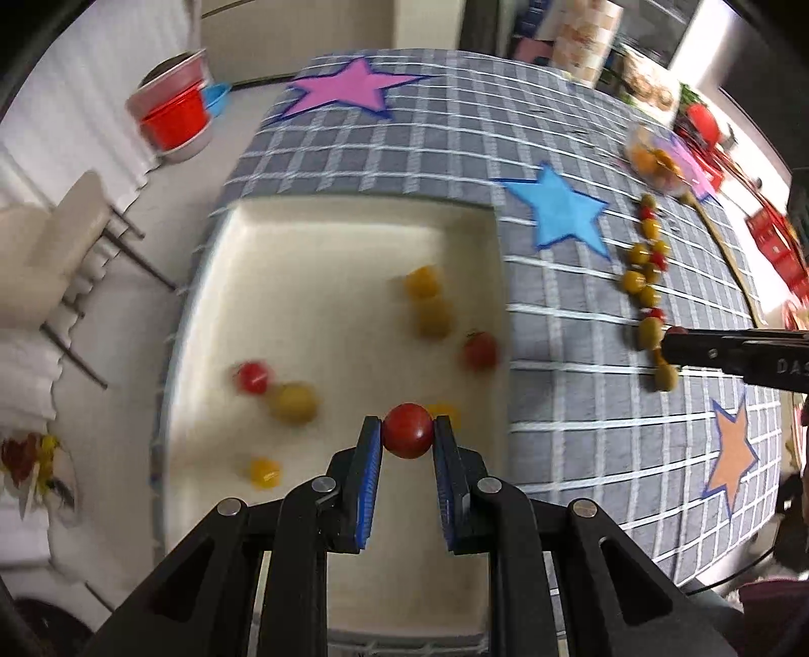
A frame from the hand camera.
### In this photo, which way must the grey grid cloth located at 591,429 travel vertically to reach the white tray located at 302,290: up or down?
up

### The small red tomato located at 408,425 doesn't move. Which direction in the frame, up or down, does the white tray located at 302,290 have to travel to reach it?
down

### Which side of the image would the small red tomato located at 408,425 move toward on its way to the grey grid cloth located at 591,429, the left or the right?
right

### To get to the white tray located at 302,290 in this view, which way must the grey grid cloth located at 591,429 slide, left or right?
left

